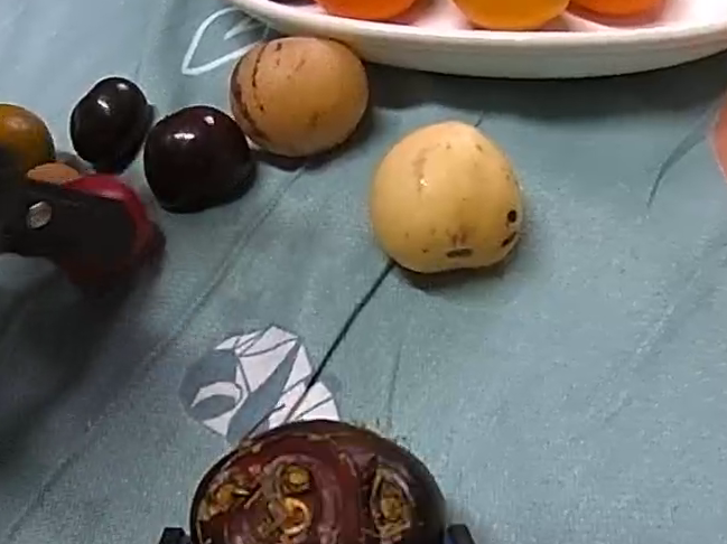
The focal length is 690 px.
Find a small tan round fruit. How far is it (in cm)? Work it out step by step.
Pixel: (444, 204)
Opposite edges: (369, 205), (518, 188)
Span in the image = sqrt((518 - 369)**2 + (205 - 188)**2) = 150 px
Actual span ~ 3.6 cm
Distance = focal length * actual span / span in the image = 690 * 3.6 / 150 = 16.6 cm
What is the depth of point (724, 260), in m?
0.16
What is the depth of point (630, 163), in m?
0.18
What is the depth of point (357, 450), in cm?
11.5
